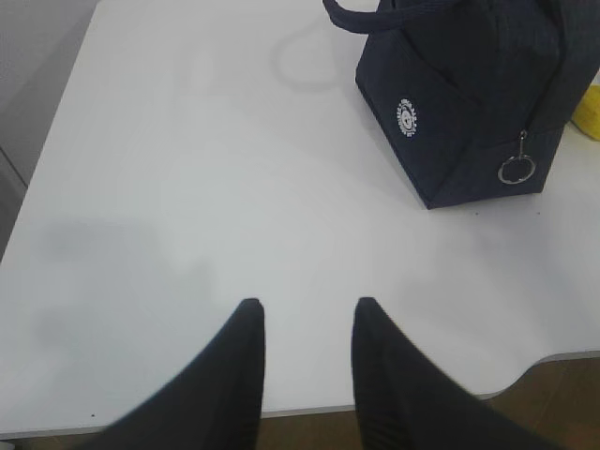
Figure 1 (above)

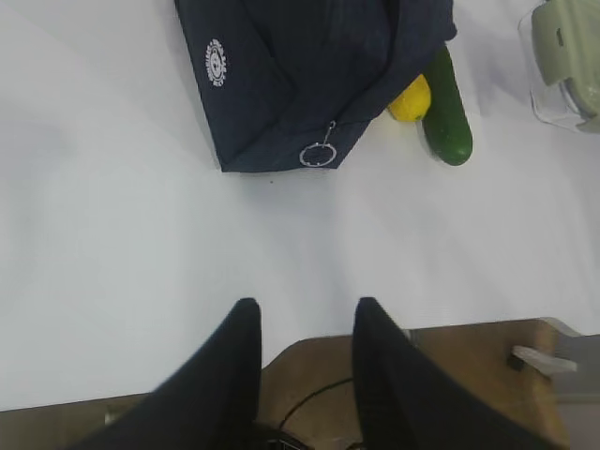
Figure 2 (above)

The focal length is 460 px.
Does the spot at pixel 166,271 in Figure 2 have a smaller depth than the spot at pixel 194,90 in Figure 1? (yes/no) yes
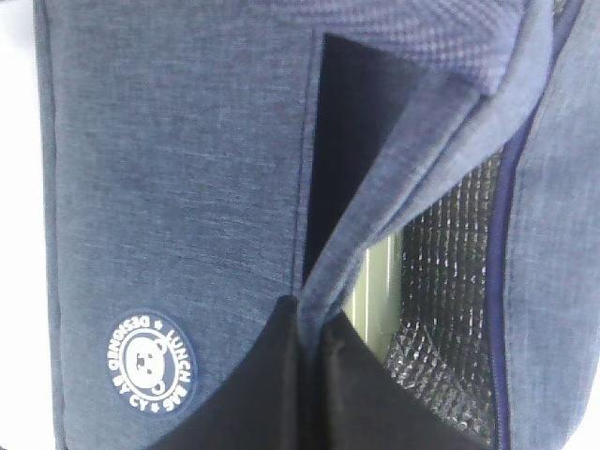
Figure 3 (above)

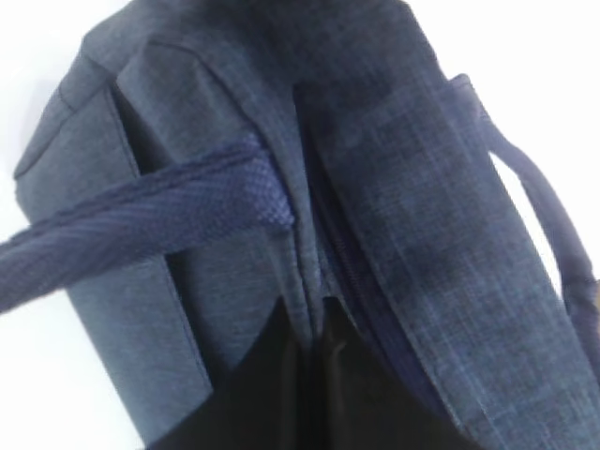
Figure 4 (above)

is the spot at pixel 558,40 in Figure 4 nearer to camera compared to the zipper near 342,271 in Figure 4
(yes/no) no
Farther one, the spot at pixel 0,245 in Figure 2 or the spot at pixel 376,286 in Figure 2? spot at pixel 376,286 in Figure 2
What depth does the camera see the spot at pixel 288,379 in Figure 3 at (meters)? 0.081
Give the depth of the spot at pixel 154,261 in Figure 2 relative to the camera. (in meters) 0.286
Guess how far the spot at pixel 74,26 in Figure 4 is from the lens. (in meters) 0.246
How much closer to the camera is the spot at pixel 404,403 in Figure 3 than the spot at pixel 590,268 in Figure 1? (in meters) 0.242
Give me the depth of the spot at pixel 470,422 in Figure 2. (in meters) 0.067
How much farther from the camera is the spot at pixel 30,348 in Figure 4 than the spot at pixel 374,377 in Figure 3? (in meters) 0.148
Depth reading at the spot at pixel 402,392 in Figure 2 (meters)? 0.076
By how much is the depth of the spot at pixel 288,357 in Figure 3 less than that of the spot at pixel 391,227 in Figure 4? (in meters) 0.048
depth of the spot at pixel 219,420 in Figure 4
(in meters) 0.068
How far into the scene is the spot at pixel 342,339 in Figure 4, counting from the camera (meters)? 0.093
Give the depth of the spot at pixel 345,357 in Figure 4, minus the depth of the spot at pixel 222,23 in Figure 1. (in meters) -0.399
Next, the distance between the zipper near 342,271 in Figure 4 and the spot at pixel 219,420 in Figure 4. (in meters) 0.075
